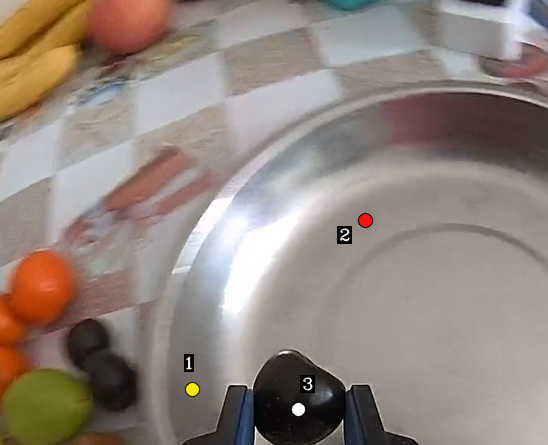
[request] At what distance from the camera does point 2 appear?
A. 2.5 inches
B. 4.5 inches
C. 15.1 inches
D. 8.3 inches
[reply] D
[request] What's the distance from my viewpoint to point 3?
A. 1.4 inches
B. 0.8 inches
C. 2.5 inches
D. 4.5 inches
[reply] D
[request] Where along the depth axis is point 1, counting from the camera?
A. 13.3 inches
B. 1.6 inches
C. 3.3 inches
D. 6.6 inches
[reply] D
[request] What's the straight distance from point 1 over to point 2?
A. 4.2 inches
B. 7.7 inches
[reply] A
